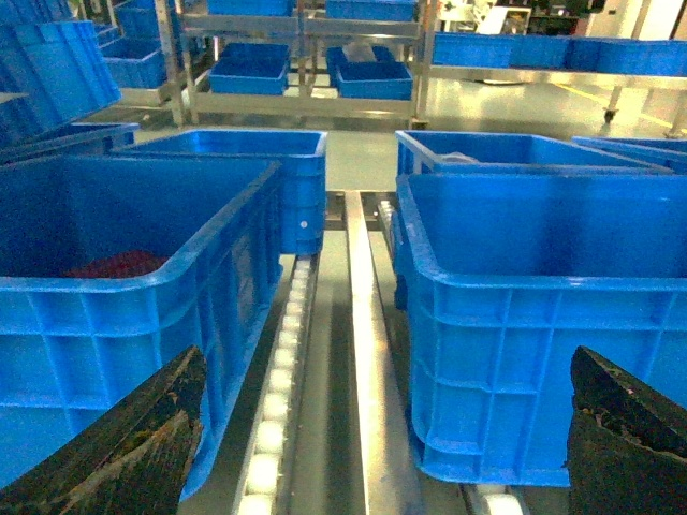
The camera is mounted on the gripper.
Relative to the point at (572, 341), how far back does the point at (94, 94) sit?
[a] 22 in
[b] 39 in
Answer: a
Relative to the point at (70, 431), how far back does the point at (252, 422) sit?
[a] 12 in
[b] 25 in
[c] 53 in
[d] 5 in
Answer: d
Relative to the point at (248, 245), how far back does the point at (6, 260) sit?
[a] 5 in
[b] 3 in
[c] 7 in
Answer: a
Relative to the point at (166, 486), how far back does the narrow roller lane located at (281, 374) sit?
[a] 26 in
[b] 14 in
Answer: b
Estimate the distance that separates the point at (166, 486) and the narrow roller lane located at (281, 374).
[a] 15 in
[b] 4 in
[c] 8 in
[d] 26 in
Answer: a
